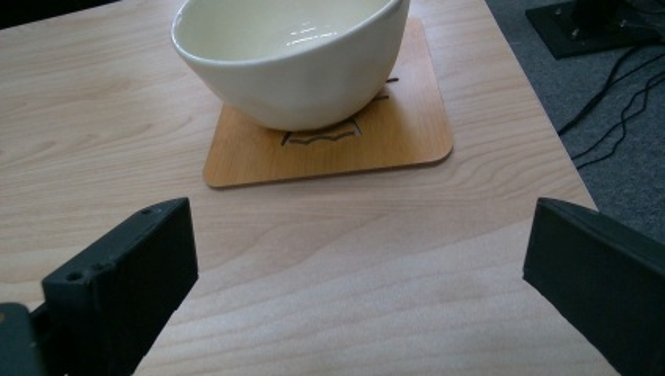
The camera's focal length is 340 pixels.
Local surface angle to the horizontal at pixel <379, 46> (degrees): 77
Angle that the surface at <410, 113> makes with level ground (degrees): 0
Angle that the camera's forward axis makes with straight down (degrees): 38
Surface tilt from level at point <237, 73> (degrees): 84
